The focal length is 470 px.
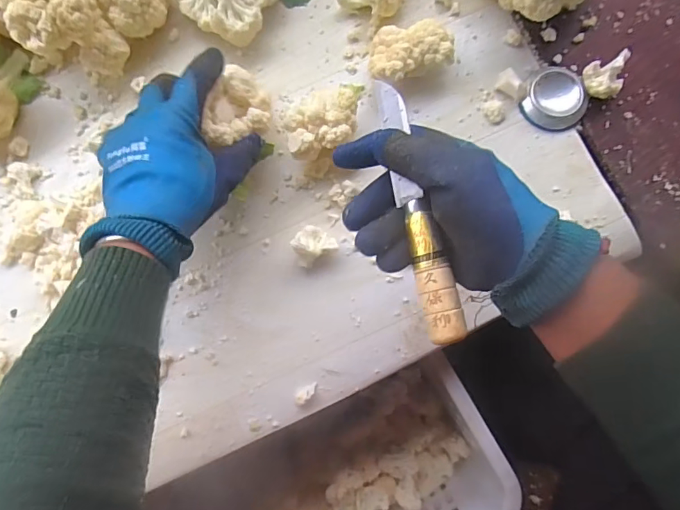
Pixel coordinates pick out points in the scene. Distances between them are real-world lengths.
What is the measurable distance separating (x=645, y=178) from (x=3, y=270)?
0.65 metres

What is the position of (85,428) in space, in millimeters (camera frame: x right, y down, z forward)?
(-151, 103, 278)

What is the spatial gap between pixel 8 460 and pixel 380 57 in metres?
0.41

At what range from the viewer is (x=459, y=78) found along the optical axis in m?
0.47

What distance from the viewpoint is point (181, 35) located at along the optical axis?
1.643 feet

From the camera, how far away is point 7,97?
1.564 ft

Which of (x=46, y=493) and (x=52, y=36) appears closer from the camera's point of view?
(x=46, y=493)

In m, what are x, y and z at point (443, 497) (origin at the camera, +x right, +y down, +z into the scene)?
(0.130, 0.305, 0.592)

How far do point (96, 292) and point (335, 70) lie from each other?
1.033ft

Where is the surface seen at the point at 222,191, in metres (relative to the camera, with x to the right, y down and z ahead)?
(-0.097, -0.053, 0.388)

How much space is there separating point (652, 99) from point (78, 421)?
0.55m

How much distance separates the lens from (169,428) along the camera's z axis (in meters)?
0.45

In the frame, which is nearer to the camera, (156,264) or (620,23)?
(156,264)

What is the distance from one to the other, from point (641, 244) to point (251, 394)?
0.40 m

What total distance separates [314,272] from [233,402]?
0.474 feet

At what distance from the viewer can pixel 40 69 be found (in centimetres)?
50.2

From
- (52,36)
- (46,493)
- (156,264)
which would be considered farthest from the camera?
(52,36)

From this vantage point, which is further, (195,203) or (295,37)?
(295,37)

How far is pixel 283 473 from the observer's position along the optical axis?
658mm

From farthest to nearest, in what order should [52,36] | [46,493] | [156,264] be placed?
[52,36], [156,264], [46,493]

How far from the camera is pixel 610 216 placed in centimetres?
44.2

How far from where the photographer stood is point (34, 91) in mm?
506

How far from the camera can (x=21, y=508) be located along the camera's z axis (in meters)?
0.24
